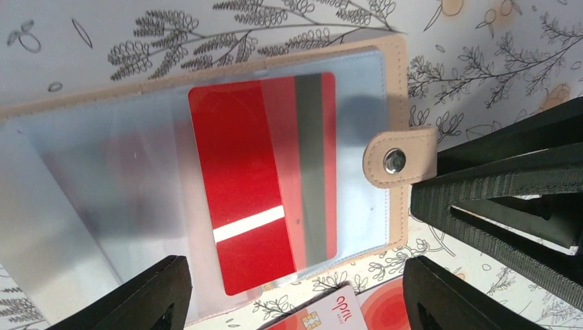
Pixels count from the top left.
> how much further forward from the gripper tips to the red card at column 227, row 106
about 3.1 centimeters
> what's the side-to-side gap from the fingers to the red card at column 227, row 106
left 2.5 centimeters
> In the camera on the hand, the red card at column 227, row 106 is how much up or down from the gripper center line?
up 4.5 centimeters
